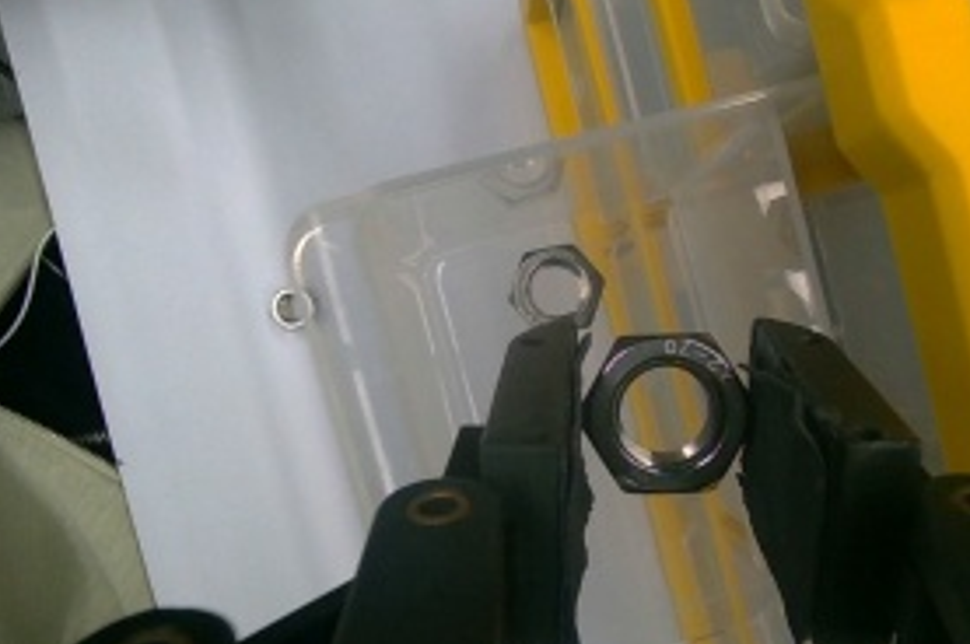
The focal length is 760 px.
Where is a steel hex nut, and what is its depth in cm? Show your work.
Position in the image: (695, 474)
Opposite edges: (667, 337), (667, 491)
Span in the image = 491 - 337 = 154 px
True span ≈ 1.9 cm
Distance = focal length × true span / span in the image = 760 × 1.9 / 154 = 9.4 cm
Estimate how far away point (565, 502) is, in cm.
7.5
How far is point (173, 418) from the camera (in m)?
0.382
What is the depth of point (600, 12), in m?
0.281
